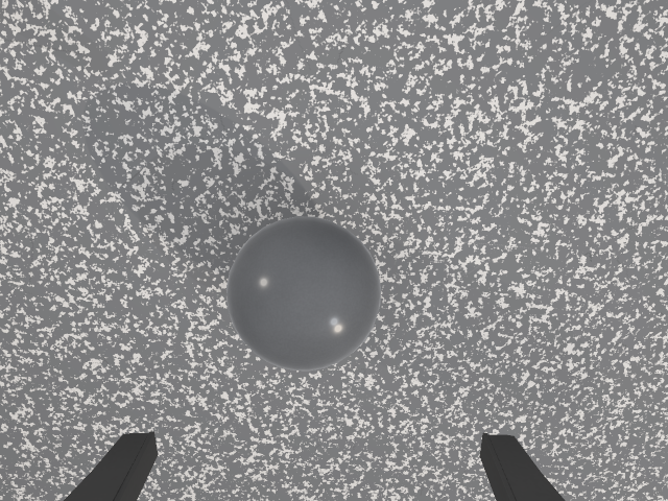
- How far away does the ball near (304, 293) sit from the point where this was shot (centimetres)? Answer in a sentence.
- The depth is 16.3 cm.
- The point at (21, 348) or the point at (260, 16): which one is farther away from the camera? Answer in a sentence.
- The point at (21, 348) lies farther out.
- How far from the camera would you say the point at (487, 469) is (centimetres)? Tell me briefly.
- Looks like 10.2 cm.
- the depth at the point at (158, 77) (centimetres)? Answer in a sentence.
- I'd say 19.4 cm.
- Can you tell how far the point at (575, 70) is from the camera (centimetres)? Tell me briefly.
- Roughly 19.8 cm.
- What's the z-distance of the point at (594, 451) from the camera (centimetres)? Answer in a sentence.
- That's 26.1 cm.
